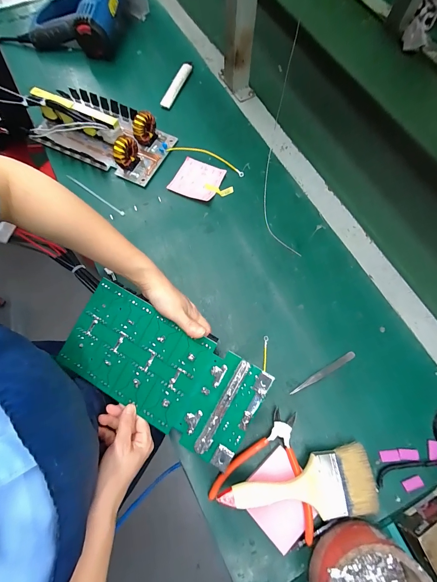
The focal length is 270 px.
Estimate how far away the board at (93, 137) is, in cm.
51.5
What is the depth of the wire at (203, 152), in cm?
51.9
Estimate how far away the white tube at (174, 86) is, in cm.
58.3
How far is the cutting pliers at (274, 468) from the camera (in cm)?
36.5
